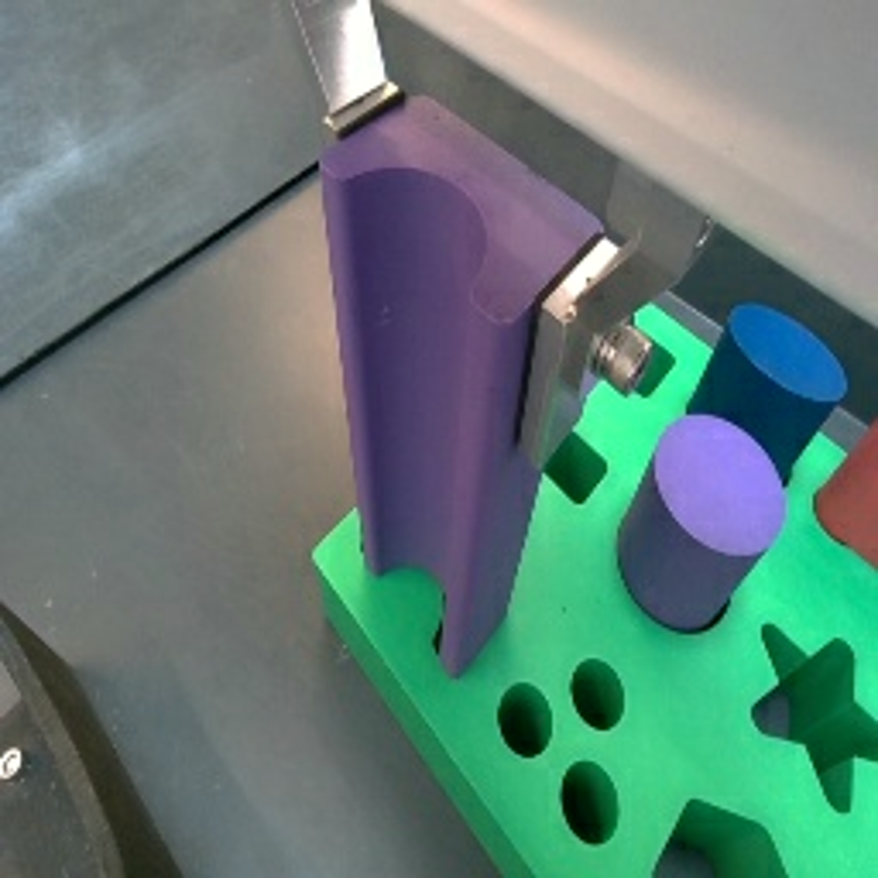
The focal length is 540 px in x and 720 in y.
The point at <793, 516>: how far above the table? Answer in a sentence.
Its height is 1.9 inches.
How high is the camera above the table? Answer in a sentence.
The camera is at 10.6 inches.
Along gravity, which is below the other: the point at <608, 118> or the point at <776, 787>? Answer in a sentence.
It's the point at <776, 787>.
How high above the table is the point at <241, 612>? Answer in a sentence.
Its height is 0.0 inches.
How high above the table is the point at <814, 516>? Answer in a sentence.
Its height is 1.9 inches.
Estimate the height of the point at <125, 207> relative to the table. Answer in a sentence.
Its height is 1.3 inches.
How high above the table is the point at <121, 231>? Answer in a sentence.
Its height is 1.0 inches.
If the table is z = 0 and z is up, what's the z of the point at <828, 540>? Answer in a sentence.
Its height is 1.9 inches.
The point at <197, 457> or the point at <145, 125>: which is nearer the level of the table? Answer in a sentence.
The point at <197, 457> is lower.
